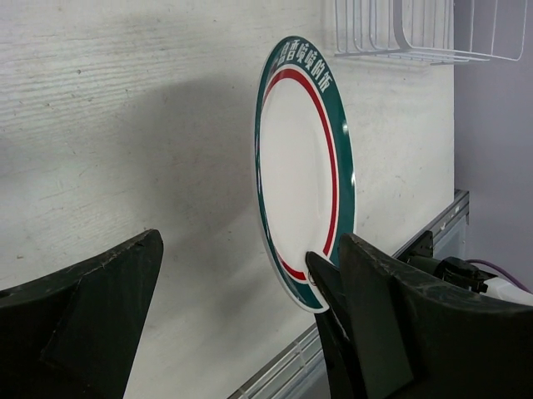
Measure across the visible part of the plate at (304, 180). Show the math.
Real size ≈ 18.5 cm
Opposite edges: (296, 36), (312, 312)
Apparent size = sqrt((312 - 296)^2 + (312 - 36)^2) = 276 px
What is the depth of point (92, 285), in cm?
9.1
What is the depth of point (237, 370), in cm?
40.2
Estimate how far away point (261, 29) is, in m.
0.345
